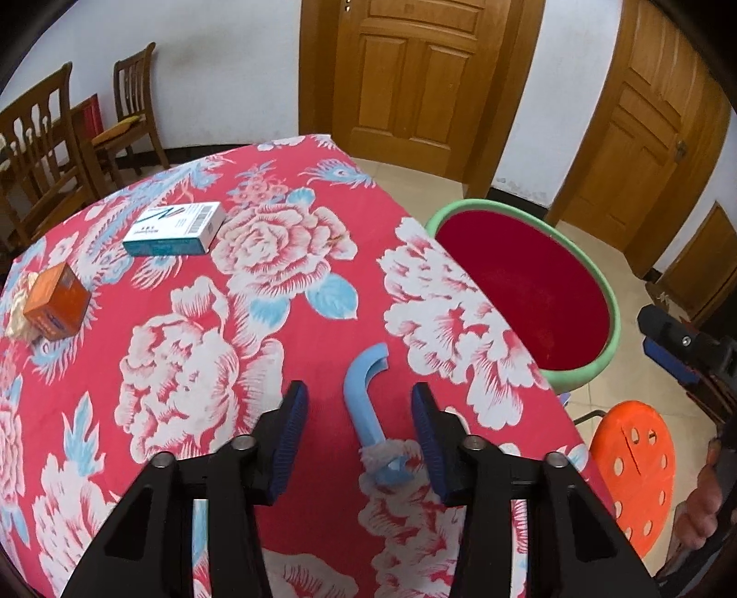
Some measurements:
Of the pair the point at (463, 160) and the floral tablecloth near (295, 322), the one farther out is the point at (463, 160).
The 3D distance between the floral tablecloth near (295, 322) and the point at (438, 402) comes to 97 mm.
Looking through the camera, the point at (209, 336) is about 159 mm away.
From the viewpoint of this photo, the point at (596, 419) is 688 mm away.
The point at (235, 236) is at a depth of 215 mm.
